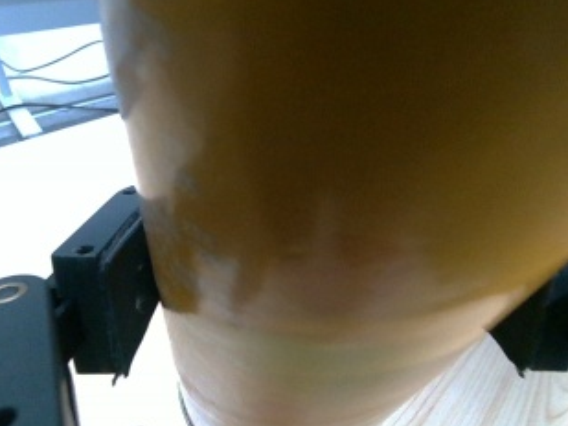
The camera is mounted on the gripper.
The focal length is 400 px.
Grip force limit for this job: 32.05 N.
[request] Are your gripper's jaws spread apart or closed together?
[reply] The jaws are spread apart, one on each side of the view.
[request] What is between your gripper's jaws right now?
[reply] A large, rounded, shiny brownish-orange object is between my jaws.
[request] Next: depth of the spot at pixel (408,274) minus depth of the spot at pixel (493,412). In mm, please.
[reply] -204 millimetres.
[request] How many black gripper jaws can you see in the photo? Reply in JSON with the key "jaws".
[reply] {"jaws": 2}
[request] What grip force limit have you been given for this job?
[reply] The grip force limit for this job is 32.05 N.
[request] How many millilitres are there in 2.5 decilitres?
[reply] 250 millilitres
